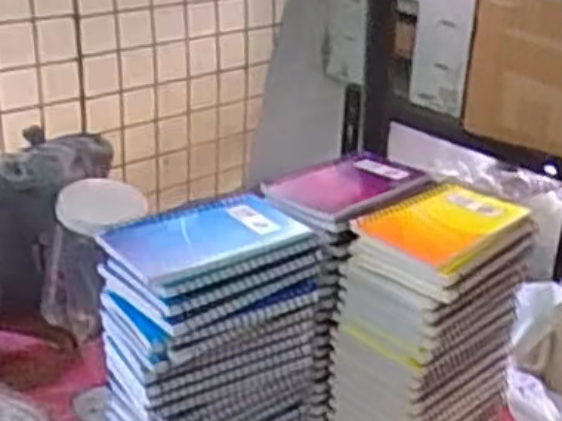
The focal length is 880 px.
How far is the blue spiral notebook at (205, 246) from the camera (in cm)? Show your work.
Endpoints: (97, 242), (312, 232)
True size ~ 16.1 cm
Apparent size = sqrt((312 - 97)**2 + (242 - 232)**2) = 215 px
Distance from the camera = focal length * true size / apparent size = 880 * 16.1 / 215 = 65.9 cm
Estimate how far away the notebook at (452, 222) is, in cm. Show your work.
Endpoints: (353, 225), (530, 212)
True size ~ 14.1 cm
Apparent size = sqrt((530 - 353)**2 + (225 - 212)**2) = 177 px
Distance from the camera = focal length * true size / apparent size = 880 * 14.1 / 177 = 70.1 cm
